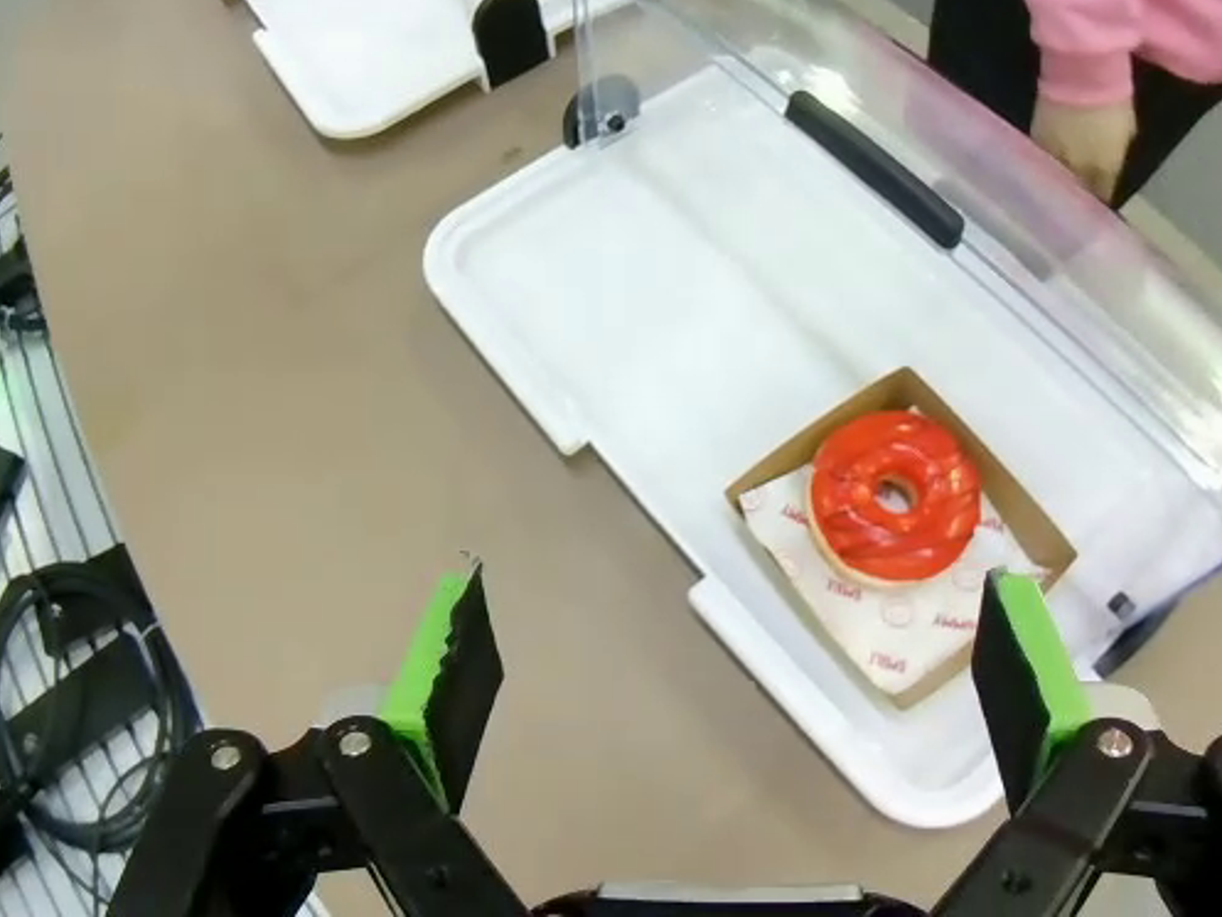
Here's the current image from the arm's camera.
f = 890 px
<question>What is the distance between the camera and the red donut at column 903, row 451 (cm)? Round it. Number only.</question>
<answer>45</answer>
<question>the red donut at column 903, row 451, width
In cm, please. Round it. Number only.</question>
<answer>9</answer>
